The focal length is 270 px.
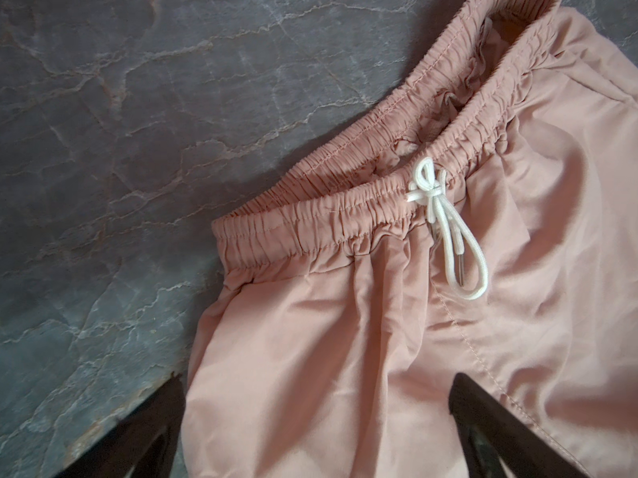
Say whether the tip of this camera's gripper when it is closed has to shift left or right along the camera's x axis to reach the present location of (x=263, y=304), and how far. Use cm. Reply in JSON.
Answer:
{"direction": "left", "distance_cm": 3.2}

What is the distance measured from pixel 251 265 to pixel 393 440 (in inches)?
5.27

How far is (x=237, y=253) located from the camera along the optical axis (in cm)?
16.8

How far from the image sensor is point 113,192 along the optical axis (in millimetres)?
164

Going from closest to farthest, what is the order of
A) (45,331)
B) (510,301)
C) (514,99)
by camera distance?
1. (45,331)
2. (510,301)
3. (514,99)

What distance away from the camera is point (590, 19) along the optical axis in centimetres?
26.2

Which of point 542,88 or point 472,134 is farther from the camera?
point 542,88

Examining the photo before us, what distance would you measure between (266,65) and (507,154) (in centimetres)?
18.6

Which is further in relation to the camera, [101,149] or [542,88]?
[542,88]

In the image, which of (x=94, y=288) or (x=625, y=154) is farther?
(x=625, y=154)

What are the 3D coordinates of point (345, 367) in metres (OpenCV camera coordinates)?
(0.016, 0.074, 0.166)

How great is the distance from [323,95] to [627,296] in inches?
11.14

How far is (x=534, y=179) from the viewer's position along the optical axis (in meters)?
0.202

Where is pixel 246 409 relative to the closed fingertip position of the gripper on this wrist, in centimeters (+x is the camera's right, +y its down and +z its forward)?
(-4.2, 4.5, 6.6)

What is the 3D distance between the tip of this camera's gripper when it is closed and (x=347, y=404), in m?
0.084

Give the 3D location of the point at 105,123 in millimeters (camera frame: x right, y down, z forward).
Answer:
(-132, -67, 165)

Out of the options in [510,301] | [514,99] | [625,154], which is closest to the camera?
[510,301]

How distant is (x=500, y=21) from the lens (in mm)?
224

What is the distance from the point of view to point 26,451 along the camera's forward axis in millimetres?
145

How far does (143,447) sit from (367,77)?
0.760 feet

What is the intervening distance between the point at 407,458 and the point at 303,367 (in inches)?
3.26

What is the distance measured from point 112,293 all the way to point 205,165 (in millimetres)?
91

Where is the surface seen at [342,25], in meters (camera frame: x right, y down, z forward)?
(0.018, -0.153, 0.206)

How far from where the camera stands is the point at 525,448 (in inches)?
2.51

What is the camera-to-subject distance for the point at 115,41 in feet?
0.557

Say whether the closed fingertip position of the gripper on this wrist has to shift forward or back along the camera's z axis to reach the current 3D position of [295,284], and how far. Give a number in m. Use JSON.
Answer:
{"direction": "forward", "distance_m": 0.075}

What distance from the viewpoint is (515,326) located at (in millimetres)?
187
